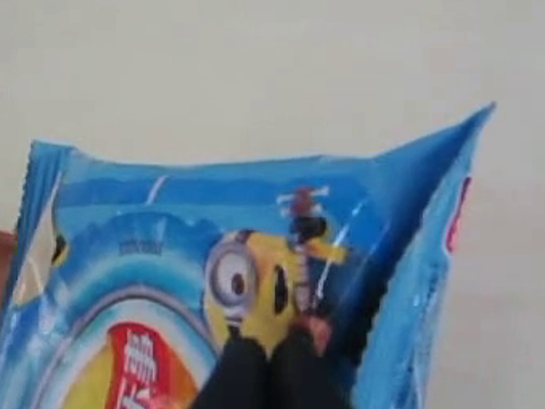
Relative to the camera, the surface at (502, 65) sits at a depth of 39.2 cm.
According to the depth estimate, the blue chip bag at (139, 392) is 14.1 cm from the camera.
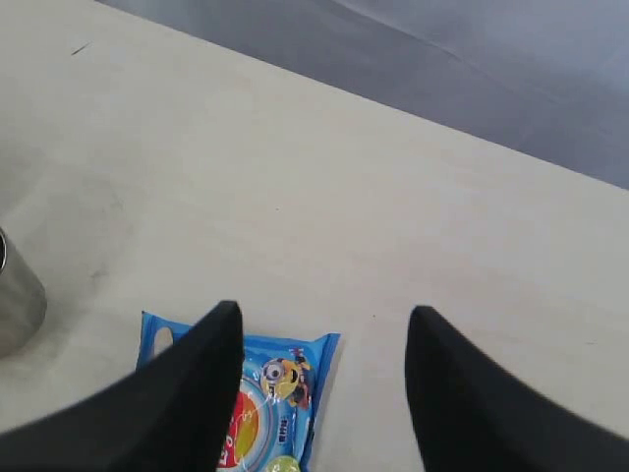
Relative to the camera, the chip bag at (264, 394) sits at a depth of 28.6 cm.
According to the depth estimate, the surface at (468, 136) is 48.8 cm from the camera.
